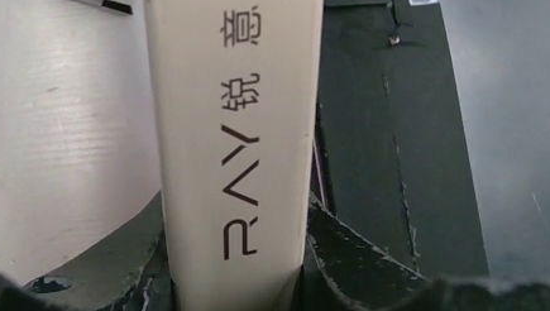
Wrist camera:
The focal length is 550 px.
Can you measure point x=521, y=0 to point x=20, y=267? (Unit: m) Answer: 0.486 m
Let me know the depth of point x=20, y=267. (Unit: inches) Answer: 14.4 in
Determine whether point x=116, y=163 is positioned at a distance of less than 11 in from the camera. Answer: no
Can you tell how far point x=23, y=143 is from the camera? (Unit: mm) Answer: 371 mm
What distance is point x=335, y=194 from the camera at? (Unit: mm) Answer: 439 mm
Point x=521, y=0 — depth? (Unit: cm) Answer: 51.9 cm
